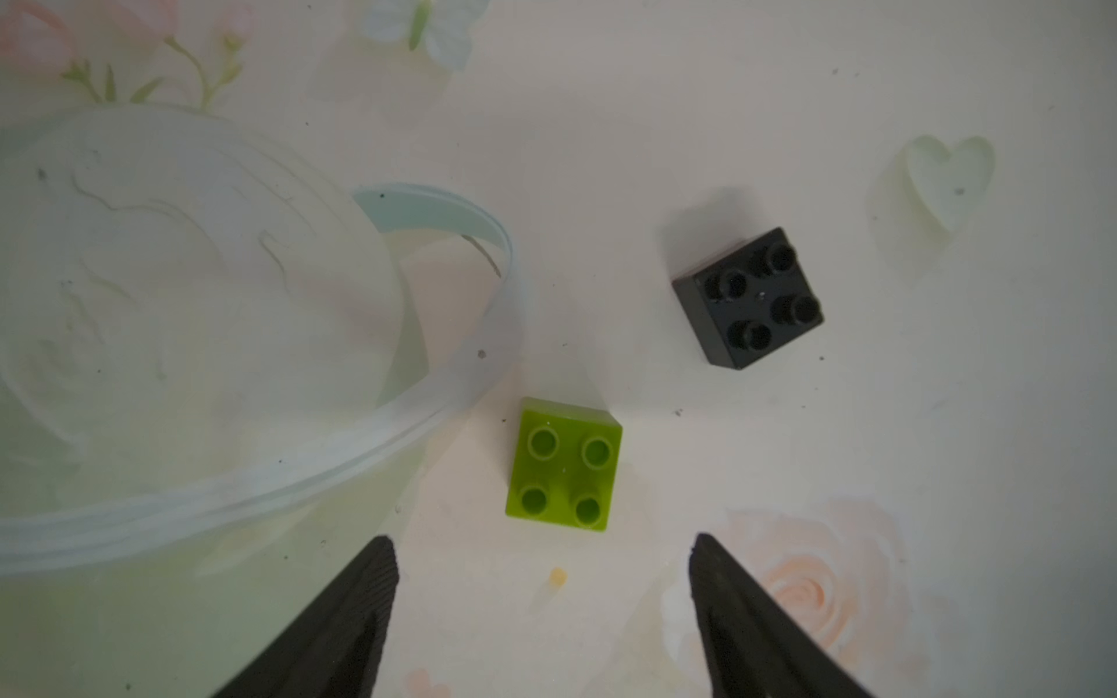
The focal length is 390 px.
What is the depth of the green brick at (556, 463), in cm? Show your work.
Real size ≈ 3.3 cm
Endpoints: (514, 456), (615, 473)
Size in pixels = √((615 − 514)² + (473 − 456)²) = 102 px
Depth = focal length × real size ÷ size in pixels = 390 × 3.3 ÷ 102 = 12.6 cm
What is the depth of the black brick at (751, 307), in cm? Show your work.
Real size ≈ 3.3 cm
Endpoints: (725, 253), (773, 351)
Size in pixels = √((773 − 725)² + (351 − 253)²) = 109 px
Depth = focal length × real size ÷ size in pixels = 390 × 3.3 ÷ 109 = 11.8 cm
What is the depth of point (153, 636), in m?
0.138
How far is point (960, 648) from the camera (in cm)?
15.3
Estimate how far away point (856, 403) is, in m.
0.150
